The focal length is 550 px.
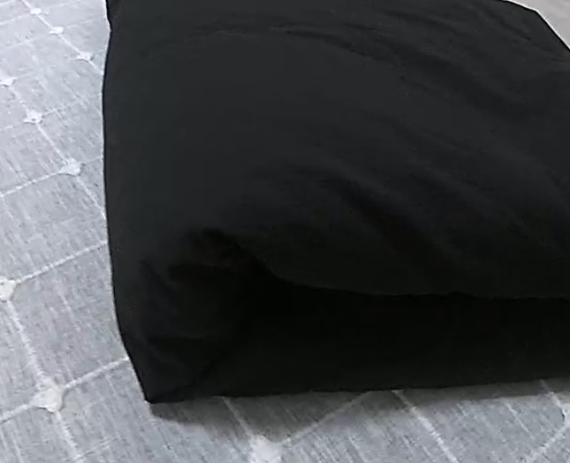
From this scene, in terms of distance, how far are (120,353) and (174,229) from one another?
0.256 ft

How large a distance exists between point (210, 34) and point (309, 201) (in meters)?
0.130

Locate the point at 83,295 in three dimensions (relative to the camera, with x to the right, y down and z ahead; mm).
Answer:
(-93, 28, 238)

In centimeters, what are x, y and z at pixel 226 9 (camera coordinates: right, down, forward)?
(-2.9, -12.8, 28.9)

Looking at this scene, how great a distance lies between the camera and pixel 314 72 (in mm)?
233

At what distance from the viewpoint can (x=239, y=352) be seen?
20.0 cm

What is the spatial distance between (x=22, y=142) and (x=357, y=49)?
21.1 centimetres

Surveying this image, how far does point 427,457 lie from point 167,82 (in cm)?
19.2

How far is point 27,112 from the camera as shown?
34.0 cm

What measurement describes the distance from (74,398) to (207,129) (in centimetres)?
12.0

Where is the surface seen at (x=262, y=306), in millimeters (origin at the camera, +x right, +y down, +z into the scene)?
(-8, 27, 194)

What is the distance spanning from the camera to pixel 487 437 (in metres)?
0.209

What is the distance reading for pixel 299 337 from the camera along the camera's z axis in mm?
203

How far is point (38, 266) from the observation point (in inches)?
9.71

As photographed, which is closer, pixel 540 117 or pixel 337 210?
pixel 337 210

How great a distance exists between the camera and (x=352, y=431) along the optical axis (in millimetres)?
204

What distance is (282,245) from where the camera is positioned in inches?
6.74

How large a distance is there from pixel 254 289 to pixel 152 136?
0.238ft

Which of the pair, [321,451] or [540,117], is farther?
[540,117]

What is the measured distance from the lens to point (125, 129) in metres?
0.214
